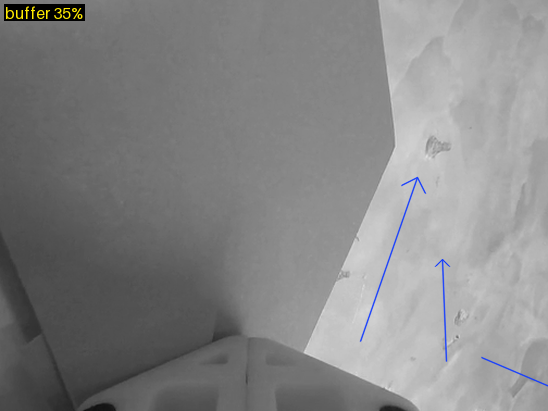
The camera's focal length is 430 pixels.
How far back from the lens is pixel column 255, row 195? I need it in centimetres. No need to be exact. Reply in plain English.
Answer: 9cm or so.
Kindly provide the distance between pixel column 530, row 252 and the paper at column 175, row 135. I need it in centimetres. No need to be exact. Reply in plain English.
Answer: roughly 19cm
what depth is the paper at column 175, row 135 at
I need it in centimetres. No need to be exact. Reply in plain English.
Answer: Approximately 7cm.
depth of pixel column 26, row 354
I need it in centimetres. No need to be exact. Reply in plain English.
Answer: I'd say 6cm.
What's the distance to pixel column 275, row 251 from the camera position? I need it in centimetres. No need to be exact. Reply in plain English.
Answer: It's about 9cm away.
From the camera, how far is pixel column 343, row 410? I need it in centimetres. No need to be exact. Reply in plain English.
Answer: About 7cm from the camera.
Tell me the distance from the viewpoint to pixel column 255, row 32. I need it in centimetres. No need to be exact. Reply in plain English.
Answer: 8cm from the camera.
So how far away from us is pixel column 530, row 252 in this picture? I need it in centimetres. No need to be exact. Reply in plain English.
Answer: About 20cm.
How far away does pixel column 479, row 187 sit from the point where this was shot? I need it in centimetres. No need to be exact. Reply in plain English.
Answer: I'd estimate 15cm.
